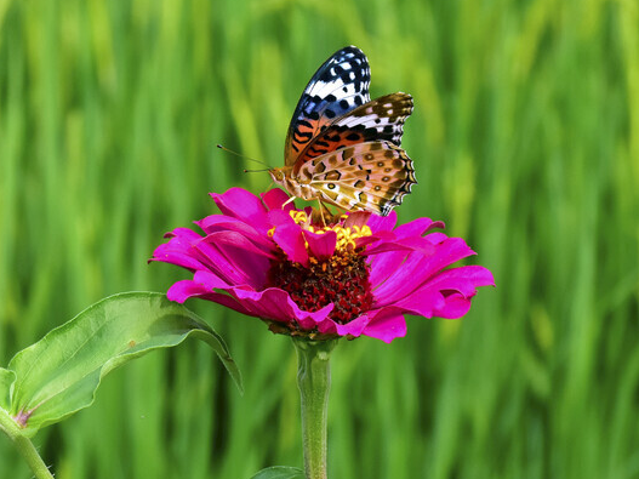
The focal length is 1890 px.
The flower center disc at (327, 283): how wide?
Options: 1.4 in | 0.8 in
0.8 in
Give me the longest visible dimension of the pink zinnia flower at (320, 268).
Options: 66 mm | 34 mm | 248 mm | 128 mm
66 mm
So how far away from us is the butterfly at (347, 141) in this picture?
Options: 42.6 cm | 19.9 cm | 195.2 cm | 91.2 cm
42.6 cm
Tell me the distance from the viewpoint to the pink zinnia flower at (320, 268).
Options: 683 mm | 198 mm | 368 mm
368 mm
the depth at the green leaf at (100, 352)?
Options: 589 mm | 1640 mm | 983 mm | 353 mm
353 mm
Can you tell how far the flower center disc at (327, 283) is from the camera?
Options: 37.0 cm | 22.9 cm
37.0 cm
